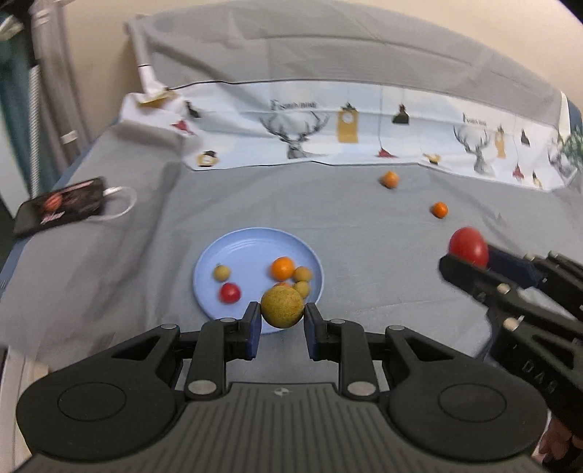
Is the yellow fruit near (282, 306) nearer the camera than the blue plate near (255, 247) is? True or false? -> true
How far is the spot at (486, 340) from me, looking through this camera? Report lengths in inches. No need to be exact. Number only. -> 14
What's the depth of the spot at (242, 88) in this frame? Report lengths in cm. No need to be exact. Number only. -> 62
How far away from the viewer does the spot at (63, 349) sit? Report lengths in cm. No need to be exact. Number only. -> 20
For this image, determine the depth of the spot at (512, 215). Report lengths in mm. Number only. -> 569
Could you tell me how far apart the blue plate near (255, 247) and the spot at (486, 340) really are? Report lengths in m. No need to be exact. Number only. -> 0.44
